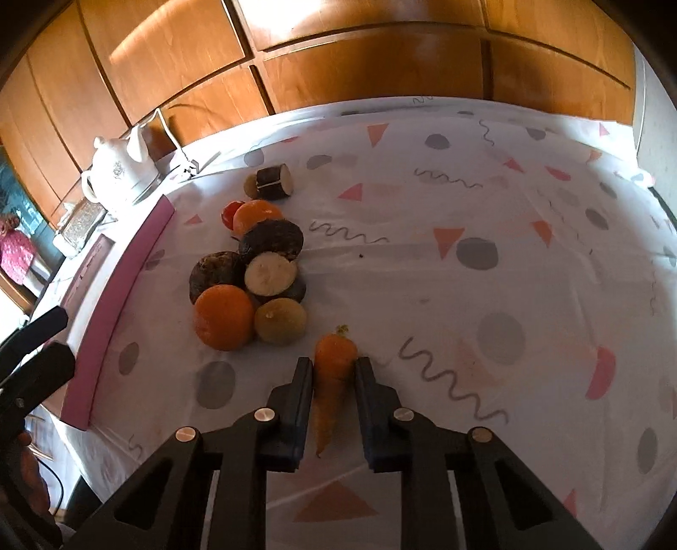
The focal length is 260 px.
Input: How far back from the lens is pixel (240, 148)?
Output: About 38.1 centimeters
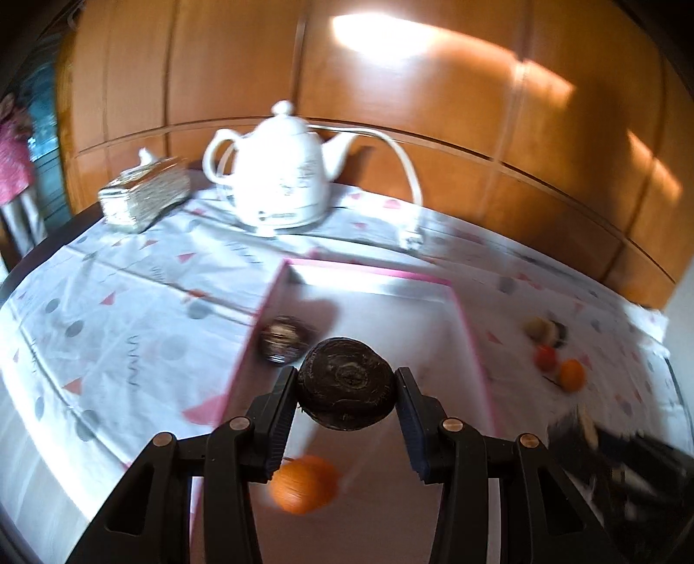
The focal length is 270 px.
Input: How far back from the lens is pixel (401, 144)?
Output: About 40.7 centimeters
